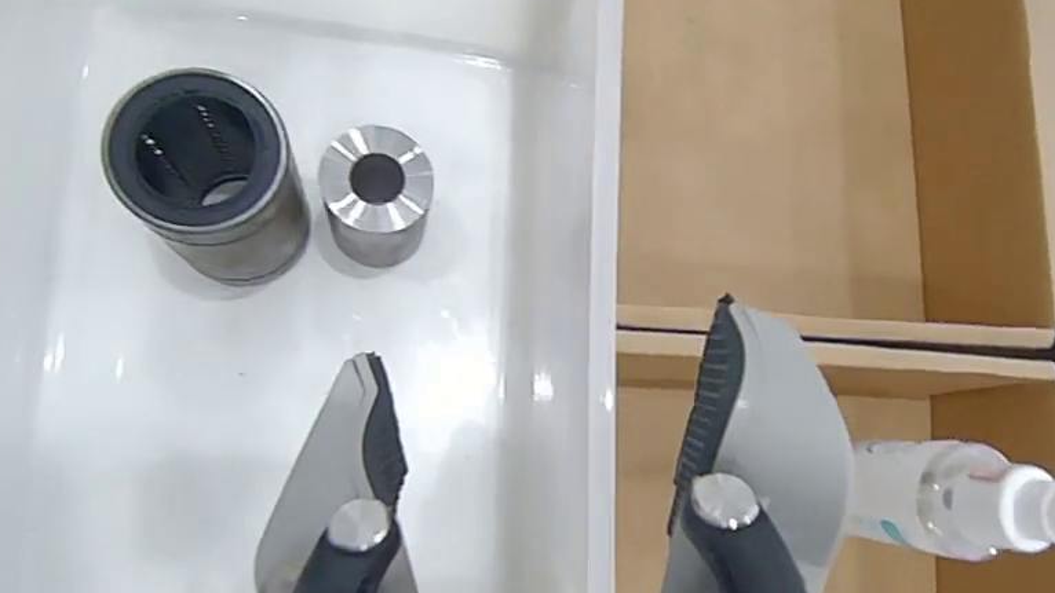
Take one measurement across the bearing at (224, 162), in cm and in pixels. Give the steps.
Actual size ≈ 5.0 cm
Edge pixels: (159, 236), (272, 108)
Size in pixels = √((272 - 159)² + (236 - 108)²) = 171 px
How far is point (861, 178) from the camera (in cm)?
33.4
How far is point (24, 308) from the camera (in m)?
0.231
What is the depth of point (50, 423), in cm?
23.4
